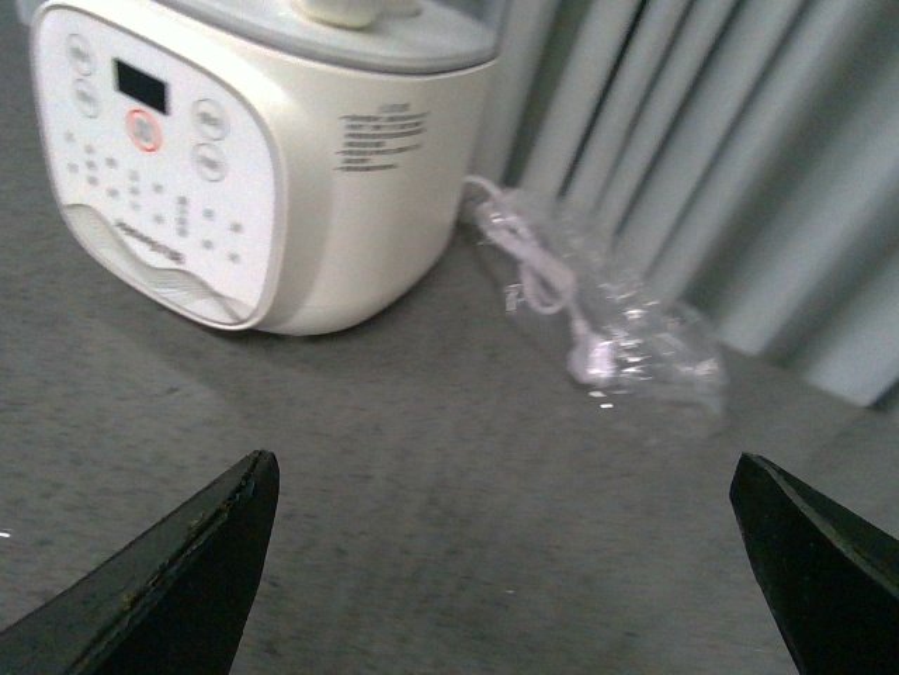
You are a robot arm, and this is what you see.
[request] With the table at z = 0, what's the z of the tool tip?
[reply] 15.2 cm
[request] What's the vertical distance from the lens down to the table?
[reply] 22.7 cm
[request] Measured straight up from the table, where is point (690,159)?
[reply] 13.1 cm
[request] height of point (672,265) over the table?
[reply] 4.8 cm
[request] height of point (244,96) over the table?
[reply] 14.8 cm
